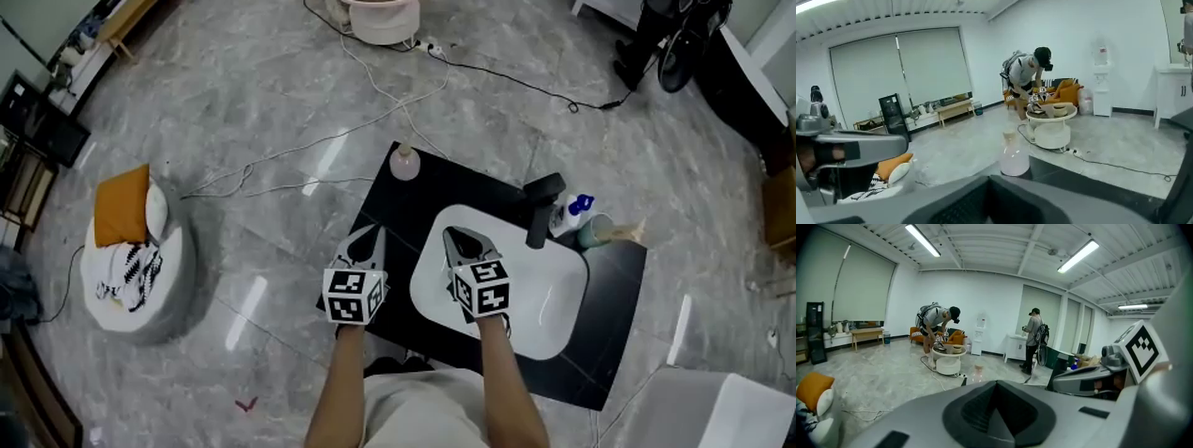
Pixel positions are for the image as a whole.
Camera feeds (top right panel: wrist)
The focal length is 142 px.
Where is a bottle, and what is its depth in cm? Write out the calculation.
Pixel: (1015, 155)
Endpoints: (1001, 154), (1028, 154)
Size in the image = 1028 - 1001 = 27 px
Real size ~ 6.3 cm
Distance from the camera = focal length * real size / size in the image = 142 * 6.3 / 27 = 33.1 cm
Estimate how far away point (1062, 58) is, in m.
2.590
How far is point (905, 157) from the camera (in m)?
1.288
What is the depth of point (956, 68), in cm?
368.3
